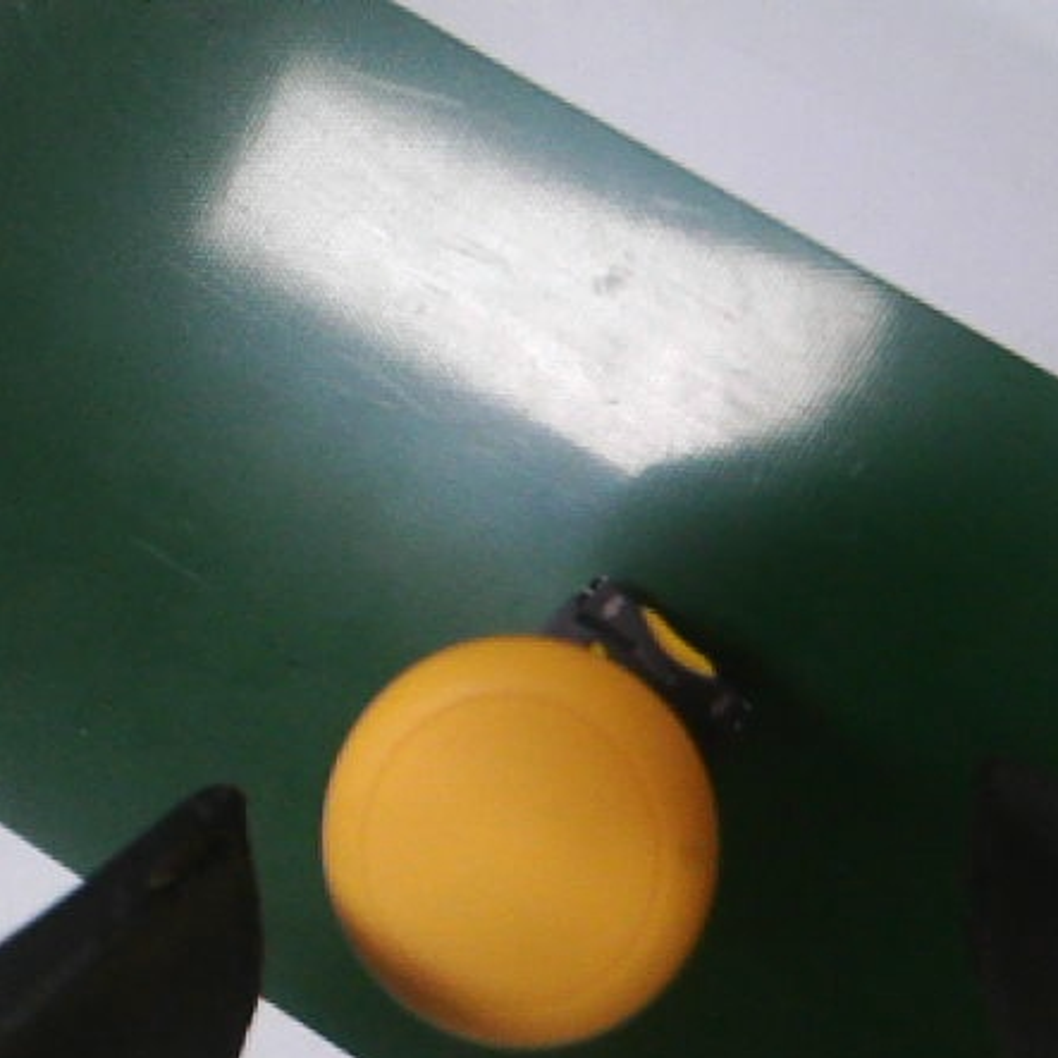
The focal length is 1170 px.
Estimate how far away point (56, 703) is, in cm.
19.5
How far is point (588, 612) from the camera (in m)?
0.175
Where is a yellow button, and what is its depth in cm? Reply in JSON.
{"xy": [521, 846], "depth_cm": 10.4}
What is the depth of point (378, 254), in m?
0.187
